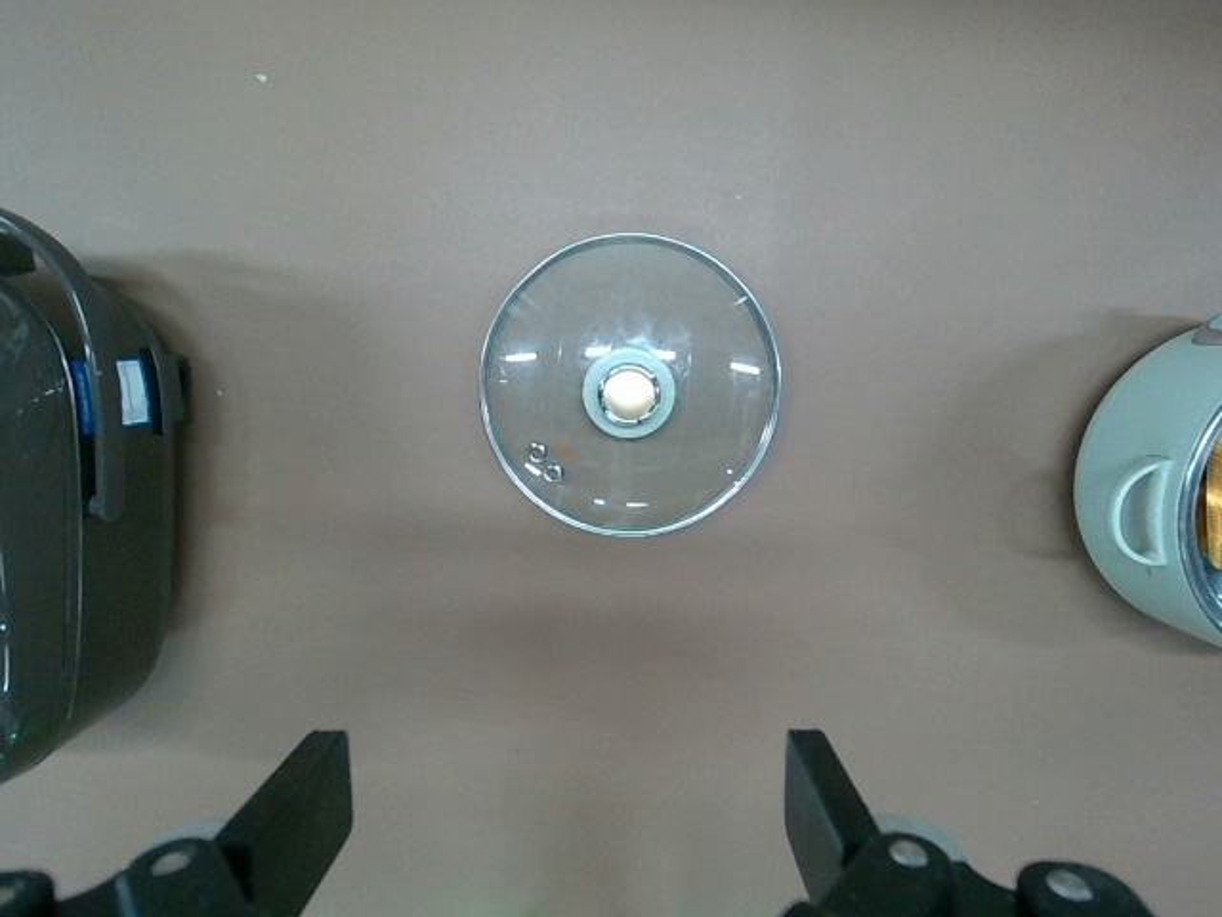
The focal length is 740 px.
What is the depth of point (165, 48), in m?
0.557
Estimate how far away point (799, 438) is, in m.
0.599
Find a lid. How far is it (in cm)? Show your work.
Location: (631, 381)
Edges: (524, 279), (736, 491)
Apparent size = sqrt((736 - 524)^2 + (491 - 279)^2) = 300 px
Physical size ≈ 23.9 cm
Distance from the camera = focal length * physical size / apparent size = 740 * 23.9 / 300 = 59.0 cm
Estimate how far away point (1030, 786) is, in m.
0.642
